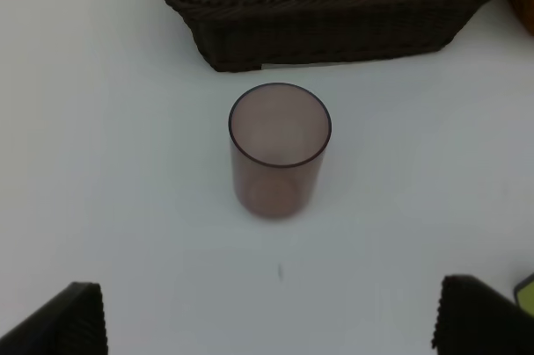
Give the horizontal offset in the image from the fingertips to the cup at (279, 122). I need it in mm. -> Right 14 millimeters.
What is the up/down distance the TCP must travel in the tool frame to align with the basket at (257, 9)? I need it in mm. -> Up 27 millimeters.
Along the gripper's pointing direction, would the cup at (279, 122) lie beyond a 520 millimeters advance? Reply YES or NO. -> NO.
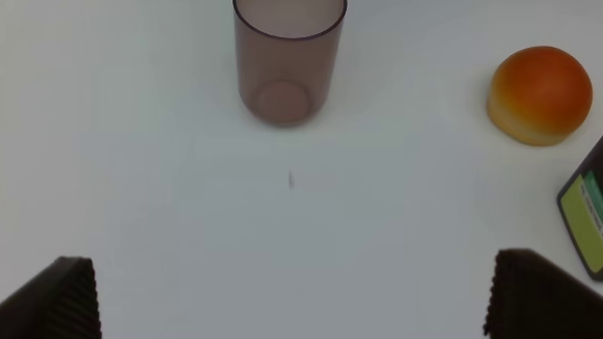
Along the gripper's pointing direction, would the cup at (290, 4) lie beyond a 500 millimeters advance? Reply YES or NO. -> NO.
